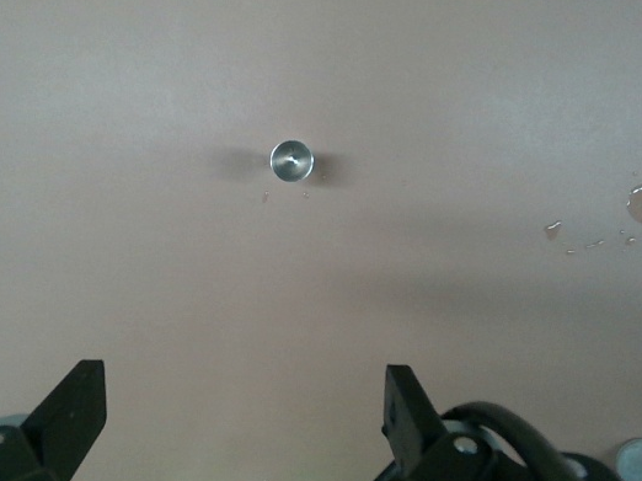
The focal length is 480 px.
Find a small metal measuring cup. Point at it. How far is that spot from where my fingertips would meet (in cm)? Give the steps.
Where the fingertips would meet: pixel (245, 388), depth ≈ 16.4 cm
Small metal measuring cup: pixel (290, 159), depth ≈ 65.0 cm
Forward = object depth - fingertip depth = 65.0 - 16.4 = 48.6 cm
Right of the fingertips ≈ 3.1 cm
Down from the fingertips ≈ -12.9 cm
Total distance = sqrt(forward^2 + right^2 + down^2) = sqrt(48.6^2 + 3.1^2 + (-12.9)^2) = 50.4 cm
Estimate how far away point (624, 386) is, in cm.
67.0
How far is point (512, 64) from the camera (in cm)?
62.2
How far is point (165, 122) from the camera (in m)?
0.655
